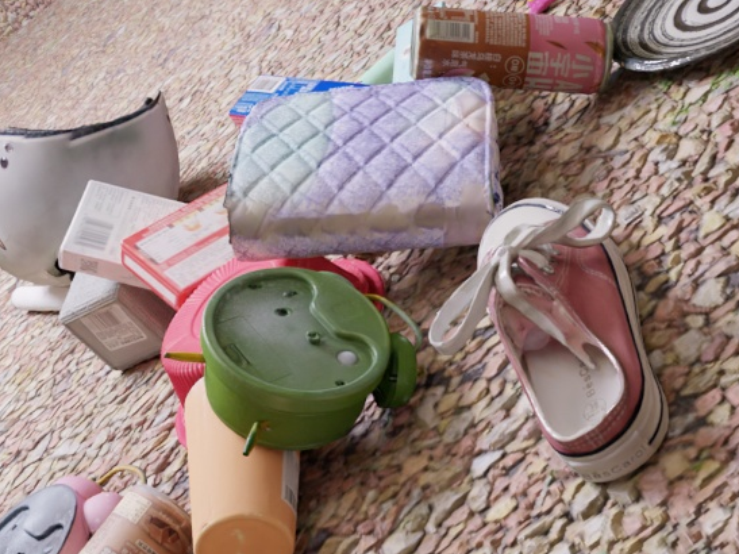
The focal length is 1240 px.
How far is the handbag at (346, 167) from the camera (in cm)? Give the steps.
Edge pixels: (226, 185), (500, 163)
Actual size across the view ≈ 19.8 cm
Size in the image = sqrt((500 - 226)^2 + (185 - 163)^2) = 275 px
Depth = focal length * actual size / size in the image = 1240 * 19.8 / 275 = 89.3 cm
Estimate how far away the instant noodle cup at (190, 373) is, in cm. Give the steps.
Edge pixels: (174, 432), (381, 276)
Actual size across the view ≈ 19.2 cm
Size in the image = sqrt((381 - 174)^2 + (432 - 276)^2) = 259 px
Depth = focal length * actual size / size in the image = 1240 * 19.2 / 259 = 91.9 cm
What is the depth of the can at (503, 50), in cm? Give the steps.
Edge pixels: (397, 42), (611, 57)
Actual size across the view ≈ 16.1 cm
Size in the image = sqrt((611 - 397)^2 + (57 - 42)^2) = 215 px
Depth = focal length * actual size / size in the image = 1240 * 16.1 / 215 = 92.9 cm
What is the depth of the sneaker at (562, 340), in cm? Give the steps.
Edge pixels: (477, 247), (668, 416)
Actual size across the view ≈ 14.4 cm
Size in the image = sqrt((668 - 477)^2 + (416 - 247)^2) = 255 px
Depth = focal length * actual size / size in the image = 1240 * 14.4 / 255 = 70.0 cm
